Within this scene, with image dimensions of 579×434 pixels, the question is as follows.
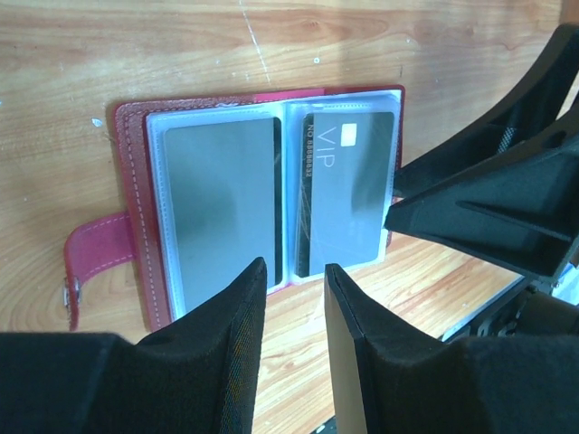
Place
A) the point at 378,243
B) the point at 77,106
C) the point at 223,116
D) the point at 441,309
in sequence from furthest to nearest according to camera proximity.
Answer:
the point at 441,309 > the point at 378,243 > the point at 223,116 > the point at 77,106

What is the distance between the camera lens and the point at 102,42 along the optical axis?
0.14m

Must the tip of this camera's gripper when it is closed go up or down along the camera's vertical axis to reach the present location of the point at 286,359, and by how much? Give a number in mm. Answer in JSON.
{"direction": "down", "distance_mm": 69}

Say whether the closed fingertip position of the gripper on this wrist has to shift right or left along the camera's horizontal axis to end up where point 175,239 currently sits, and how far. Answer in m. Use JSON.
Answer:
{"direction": "left", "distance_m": 0.049}

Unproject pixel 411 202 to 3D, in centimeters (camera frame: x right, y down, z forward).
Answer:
(5.9, -0.7, 18.9)

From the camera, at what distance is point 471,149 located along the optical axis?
0.21 meters

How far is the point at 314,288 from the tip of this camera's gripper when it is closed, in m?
0.09

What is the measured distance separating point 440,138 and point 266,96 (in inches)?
5.85

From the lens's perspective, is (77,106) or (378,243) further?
(378,243)

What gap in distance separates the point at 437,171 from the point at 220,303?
6.35 inches

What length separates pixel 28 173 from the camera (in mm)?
132

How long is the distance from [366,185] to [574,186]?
0.306 feet

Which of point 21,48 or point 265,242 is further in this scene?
point 265,242

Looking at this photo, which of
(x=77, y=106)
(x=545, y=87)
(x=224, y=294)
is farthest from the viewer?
(x=545, y=87)

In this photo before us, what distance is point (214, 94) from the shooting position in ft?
0.54

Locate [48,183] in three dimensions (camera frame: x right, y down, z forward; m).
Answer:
(-0.084, -0.012, 0.137)

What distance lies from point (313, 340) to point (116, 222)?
5.91 inches

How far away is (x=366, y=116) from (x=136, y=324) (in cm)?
14.6

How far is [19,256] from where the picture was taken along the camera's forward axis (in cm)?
13.8

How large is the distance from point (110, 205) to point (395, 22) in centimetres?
17.5

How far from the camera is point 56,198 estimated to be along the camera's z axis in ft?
0.46

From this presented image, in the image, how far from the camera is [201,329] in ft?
0.27

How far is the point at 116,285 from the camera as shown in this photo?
0.532ft

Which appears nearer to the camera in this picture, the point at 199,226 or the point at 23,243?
the point at 23,243

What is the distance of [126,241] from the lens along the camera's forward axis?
15.9 centimetres

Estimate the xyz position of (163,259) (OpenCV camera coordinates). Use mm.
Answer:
(-53, 18, 164)

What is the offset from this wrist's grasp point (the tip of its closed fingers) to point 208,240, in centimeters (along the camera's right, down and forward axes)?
(-3.8, -1.0, 2.1)
